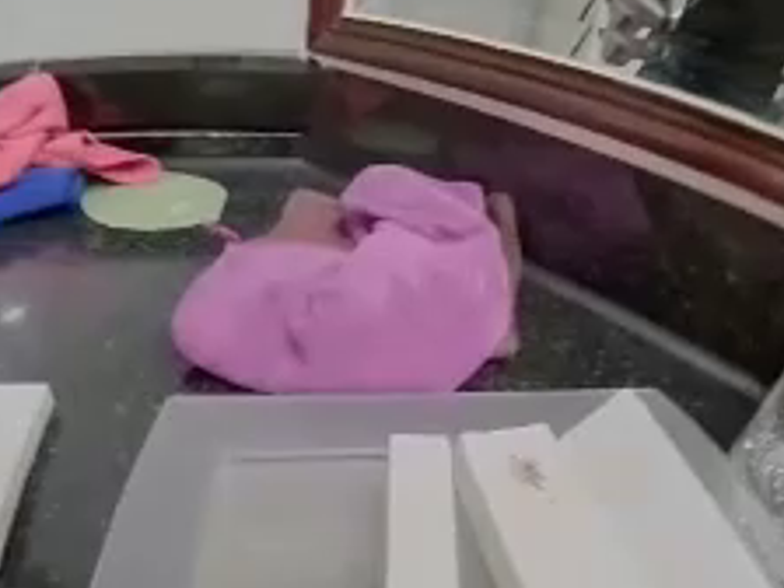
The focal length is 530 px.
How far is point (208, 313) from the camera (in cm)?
23.2
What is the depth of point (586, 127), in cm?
27.5
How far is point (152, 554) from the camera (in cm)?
11.9
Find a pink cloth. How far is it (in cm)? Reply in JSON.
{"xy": [404, 302], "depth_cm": 23.8}
